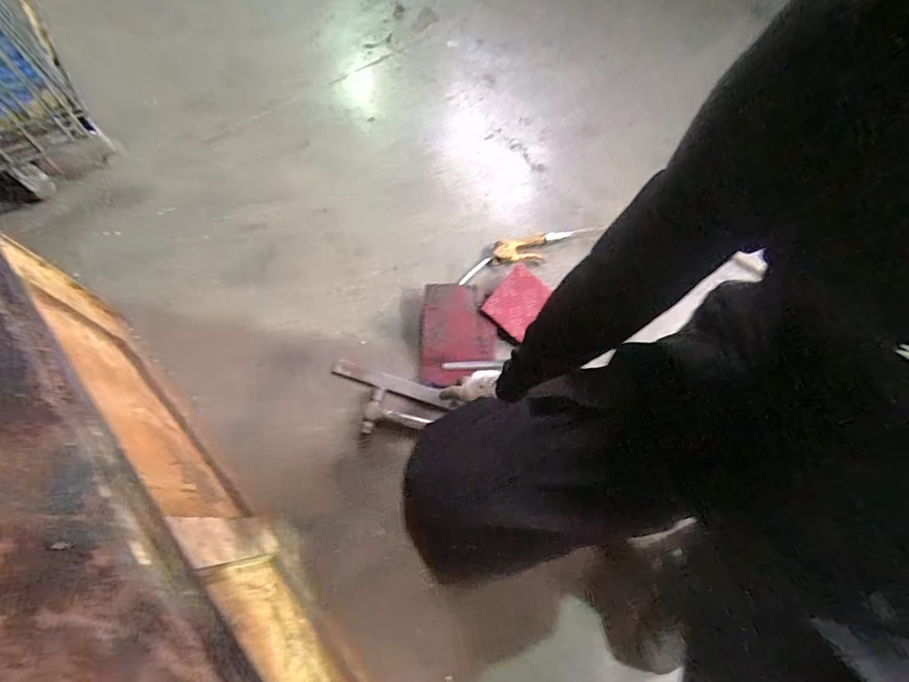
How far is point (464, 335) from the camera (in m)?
0.852
